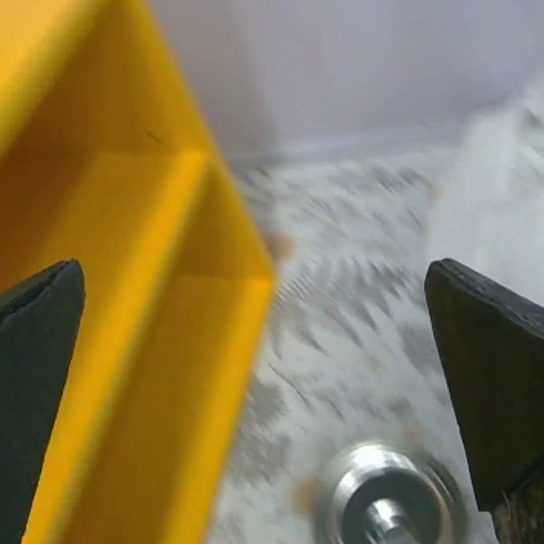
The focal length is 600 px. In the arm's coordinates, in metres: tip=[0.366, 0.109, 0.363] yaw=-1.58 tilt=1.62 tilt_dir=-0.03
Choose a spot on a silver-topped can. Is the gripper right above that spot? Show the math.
Silver-topped can: at (384, 507)
Going straight down, the gripper lands at: (397, 533)
Error right in the image ~ -0.005 m
Error up in the image ~ 0.013 m
Image right, in the arm's axes = (cos(yaw), sin(yaw)) = (cos(-1.58), sin(-1.58)) = (-0.009, -1.000)
Image up, in the arm's axes = (-sin(yaw), cos(yaw)) = (1.000, -0.009)
Move = error right * image right + error up * image up = -0.005 * (-0.009, -1.000) + 0.013 * (1.000, -0.009) = (0.013, 0.005) m
Goal = tip + move = (0.366, 0.109) + (0.013, 0.005) = (0.379, 0.114) m
Length of the move = sqrt(0.013**2 + 0.005**2) = 0.014 m
Lined up (within 0.02 m)? 0.014 < 0.02, so yes
